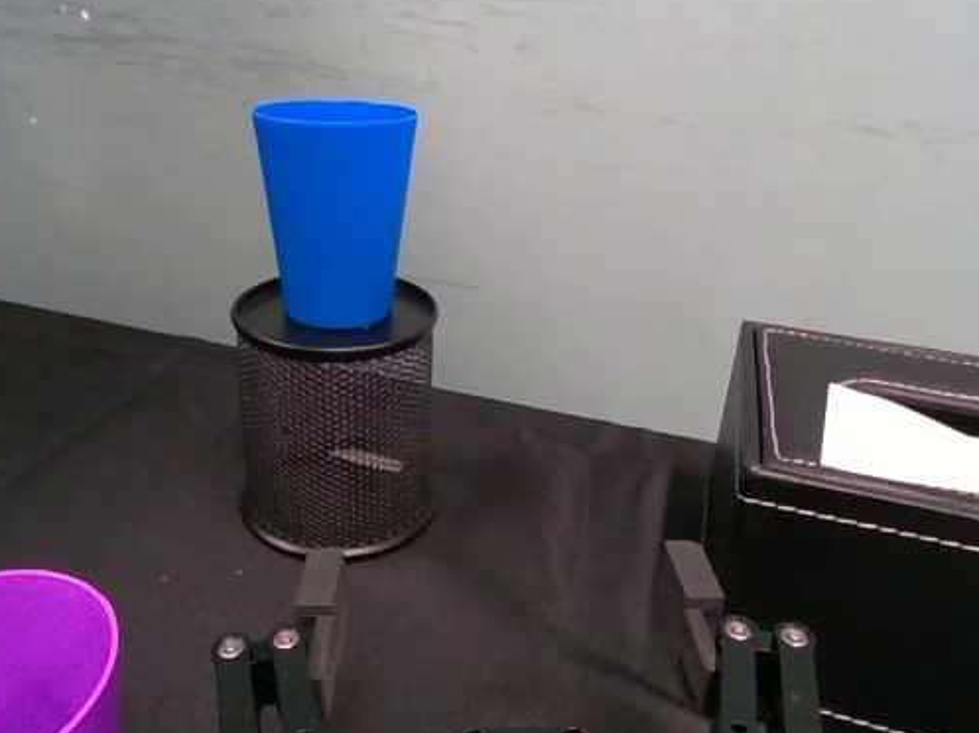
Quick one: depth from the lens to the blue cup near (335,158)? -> 0.270 m
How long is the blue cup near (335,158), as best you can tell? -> 0.094 m
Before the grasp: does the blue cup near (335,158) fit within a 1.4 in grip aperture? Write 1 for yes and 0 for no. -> 0
